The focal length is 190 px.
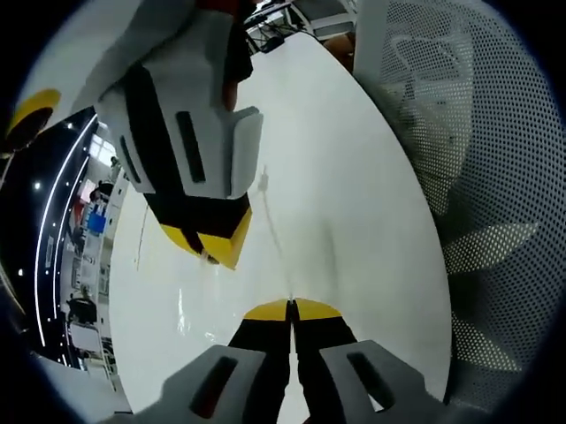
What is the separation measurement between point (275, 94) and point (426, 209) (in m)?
0.322

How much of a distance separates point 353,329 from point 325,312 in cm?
6.3

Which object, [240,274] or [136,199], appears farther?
[136,199]

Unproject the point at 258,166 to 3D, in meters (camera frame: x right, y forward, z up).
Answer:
(-0.041, 0.246, 0.066)

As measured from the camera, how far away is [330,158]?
0.193 m

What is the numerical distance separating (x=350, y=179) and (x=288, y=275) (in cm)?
10.9

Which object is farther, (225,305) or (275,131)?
(275,131)

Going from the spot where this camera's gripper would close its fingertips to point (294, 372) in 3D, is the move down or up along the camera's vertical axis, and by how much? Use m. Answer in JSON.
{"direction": "down", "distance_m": 0.098}

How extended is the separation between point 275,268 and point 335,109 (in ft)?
0.690

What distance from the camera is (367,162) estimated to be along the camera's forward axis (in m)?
0.169

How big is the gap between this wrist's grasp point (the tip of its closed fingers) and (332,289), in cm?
4.7

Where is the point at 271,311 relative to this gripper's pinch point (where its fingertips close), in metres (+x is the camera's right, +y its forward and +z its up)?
(-0.006, -0.032, -0.001)

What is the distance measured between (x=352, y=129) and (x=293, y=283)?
0.586ft

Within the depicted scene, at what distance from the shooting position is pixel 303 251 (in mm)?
172

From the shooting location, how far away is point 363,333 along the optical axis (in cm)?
12.0

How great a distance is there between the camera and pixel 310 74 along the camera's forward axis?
27.9 cm

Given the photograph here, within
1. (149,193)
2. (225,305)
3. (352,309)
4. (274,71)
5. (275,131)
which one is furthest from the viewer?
(274,71)

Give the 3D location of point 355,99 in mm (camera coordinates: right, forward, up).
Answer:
(90, 205, 155)

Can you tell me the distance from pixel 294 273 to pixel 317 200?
0.073m

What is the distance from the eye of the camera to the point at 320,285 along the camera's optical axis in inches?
6.03

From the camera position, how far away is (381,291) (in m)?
0.126

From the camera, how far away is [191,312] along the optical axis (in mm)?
221

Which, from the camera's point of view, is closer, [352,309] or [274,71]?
[352,309]

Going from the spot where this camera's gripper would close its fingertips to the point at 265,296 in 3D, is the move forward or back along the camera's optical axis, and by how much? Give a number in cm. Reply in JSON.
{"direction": "forward", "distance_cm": 5.1}

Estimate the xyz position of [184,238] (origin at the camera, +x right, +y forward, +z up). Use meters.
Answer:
(-0.056, 0.090, -0.012)

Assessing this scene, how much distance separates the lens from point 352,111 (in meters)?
0.200

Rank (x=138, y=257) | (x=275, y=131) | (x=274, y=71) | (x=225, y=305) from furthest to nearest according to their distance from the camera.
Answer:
(x=138, y=257)
(x=274, y=71)
(x=275, y=131)
(x=225, y=305)
